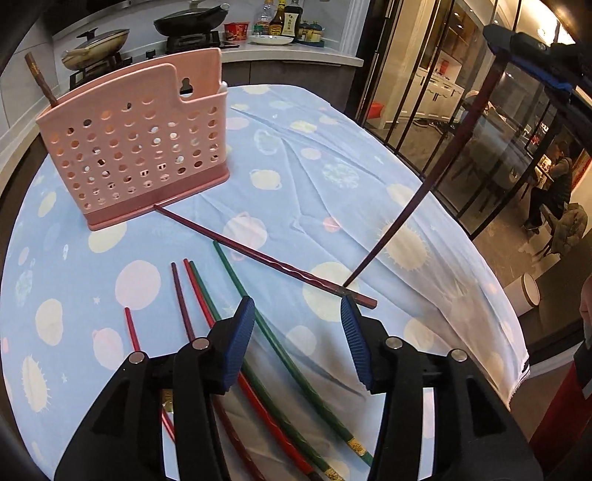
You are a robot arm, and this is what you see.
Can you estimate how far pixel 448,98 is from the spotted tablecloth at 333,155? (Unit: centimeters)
376

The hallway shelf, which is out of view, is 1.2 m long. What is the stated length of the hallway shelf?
1.2 m

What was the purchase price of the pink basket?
The purchase price of the basket cannot be determined from the photo.

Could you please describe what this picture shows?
The picture shows black gripper fingers over a table with a light blue spotted cloth, on which lie several red, green and dark brown sticks and a pink perforated basket, with a kitchen counter and a glass partition behind.

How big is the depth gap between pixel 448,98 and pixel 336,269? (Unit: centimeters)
222

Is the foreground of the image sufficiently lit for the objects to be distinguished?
Yes, the foreground is lit well enough for the objects to be clearly distinguished.

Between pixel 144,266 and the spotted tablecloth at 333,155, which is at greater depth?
spotted tablecloth at 333,155

